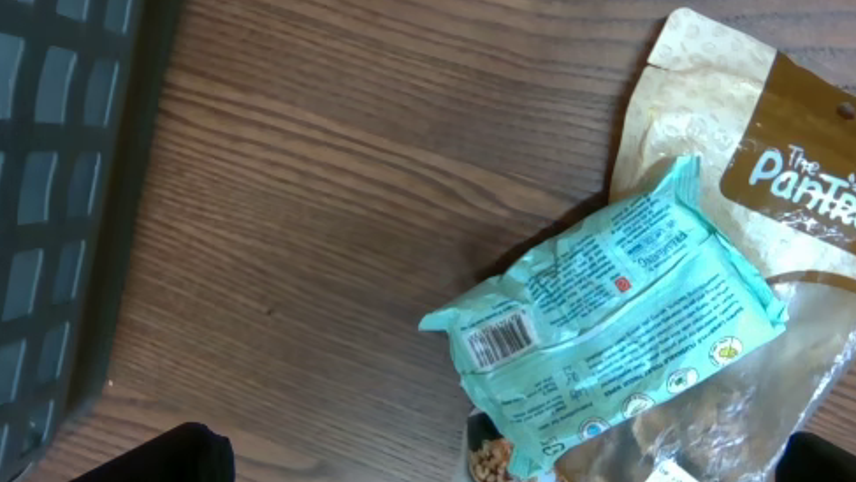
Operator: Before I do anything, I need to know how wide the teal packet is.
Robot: 2.9 inches
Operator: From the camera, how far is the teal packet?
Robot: 8.4 inches
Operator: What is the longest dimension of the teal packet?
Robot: 4.5 inches
